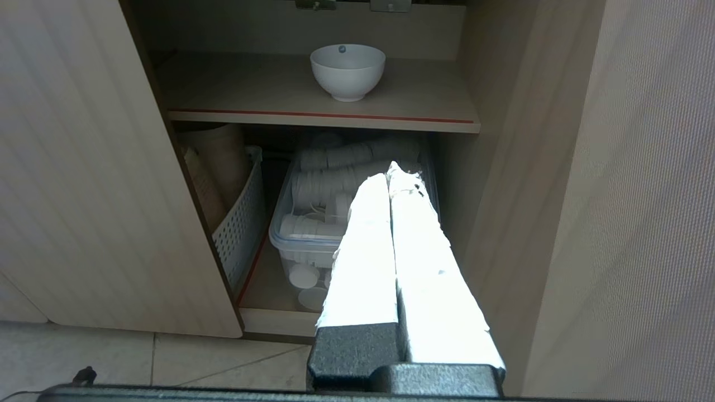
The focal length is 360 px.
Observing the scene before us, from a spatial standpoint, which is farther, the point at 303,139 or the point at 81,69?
the point at 303,139

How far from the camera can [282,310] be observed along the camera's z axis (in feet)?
2.398

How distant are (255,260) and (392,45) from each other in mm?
573

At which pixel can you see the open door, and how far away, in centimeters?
[642, 223], 21.0 centimeters

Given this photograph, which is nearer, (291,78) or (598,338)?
(598,338)

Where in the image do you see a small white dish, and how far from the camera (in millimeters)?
(347,70), 516 millimeters

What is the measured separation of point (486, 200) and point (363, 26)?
1.472ft

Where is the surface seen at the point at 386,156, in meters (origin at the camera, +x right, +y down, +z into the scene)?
(0.065, -0.110, 0.839)

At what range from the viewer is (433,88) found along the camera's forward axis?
61.3cm

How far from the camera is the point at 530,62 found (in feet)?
1.163

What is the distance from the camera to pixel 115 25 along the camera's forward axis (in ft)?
1.167

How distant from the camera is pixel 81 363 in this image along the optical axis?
75.7 cm

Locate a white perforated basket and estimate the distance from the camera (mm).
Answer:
(238, 223), 758 mm

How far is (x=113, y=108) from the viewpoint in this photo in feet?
1.364

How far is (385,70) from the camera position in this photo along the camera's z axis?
68.6 centimetres

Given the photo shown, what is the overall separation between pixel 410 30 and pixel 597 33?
0.503 metres

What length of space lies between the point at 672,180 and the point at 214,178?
0.718m

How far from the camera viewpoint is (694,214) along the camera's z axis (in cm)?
17.8

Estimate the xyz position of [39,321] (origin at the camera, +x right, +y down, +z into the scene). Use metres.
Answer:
(-0.685, 0.252, 0.763)

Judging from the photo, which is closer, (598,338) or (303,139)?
(598,338)
